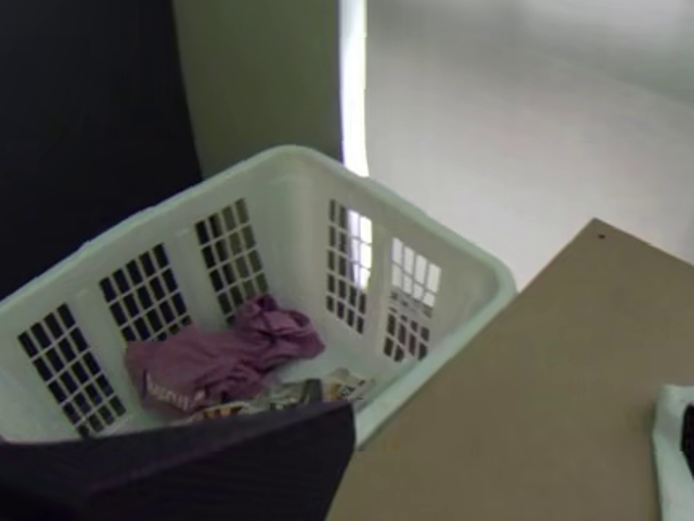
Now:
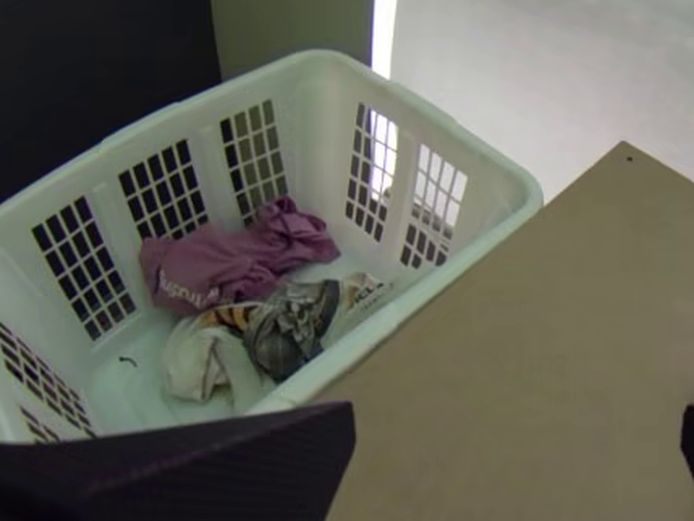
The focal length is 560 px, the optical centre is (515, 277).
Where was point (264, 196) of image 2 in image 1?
[245, 295]
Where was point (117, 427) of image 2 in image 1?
out of view
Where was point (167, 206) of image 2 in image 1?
[149, 309]
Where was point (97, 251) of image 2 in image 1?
[83, 356]
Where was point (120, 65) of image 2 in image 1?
[100, 162]
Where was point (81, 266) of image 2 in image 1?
[69, 371]
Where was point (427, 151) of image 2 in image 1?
[400, 244]
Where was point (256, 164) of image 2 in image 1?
[234, 263]
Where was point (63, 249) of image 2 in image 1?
[50, 356]
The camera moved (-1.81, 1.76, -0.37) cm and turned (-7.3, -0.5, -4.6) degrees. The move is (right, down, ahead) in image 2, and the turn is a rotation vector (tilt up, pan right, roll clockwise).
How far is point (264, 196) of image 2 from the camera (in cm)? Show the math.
Same point in image 1: (245, 295)
Lens distortion: too large to triangulate
Depth by eye ≈ 73.4 cm
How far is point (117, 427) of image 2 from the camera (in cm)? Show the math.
Same point in image 1: out of view, so can't triangulate
Depth by eye ≈ 54.5 cm
